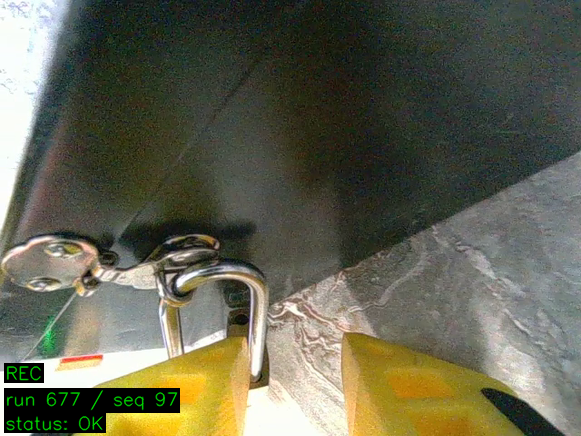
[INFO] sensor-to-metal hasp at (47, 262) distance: 6.3 cm.
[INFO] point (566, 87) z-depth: 5.5 cm.
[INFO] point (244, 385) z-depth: 8.8 cm.
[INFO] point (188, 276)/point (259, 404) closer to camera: Point (188, 276).
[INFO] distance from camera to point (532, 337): 7.3 cm.
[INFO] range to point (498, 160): 7.0 cm.
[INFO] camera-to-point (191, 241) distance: 7.3 cm.
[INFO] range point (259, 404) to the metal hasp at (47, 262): 9.9 cm.
